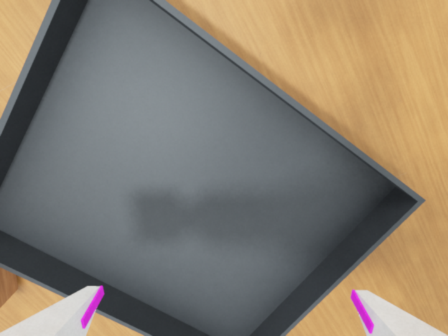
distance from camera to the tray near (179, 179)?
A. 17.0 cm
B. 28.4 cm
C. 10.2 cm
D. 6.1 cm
A.
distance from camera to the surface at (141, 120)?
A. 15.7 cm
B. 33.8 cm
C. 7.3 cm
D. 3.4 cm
A.
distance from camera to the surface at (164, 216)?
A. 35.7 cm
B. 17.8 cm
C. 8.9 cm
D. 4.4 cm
B.
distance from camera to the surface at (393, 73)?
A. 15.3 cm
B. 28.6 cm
A.
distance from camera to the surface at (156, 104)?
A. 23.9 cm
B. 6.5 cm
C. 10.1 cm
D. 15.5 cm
D.
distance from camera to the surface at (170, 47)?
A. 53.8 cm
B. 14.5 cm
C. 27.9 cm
B.
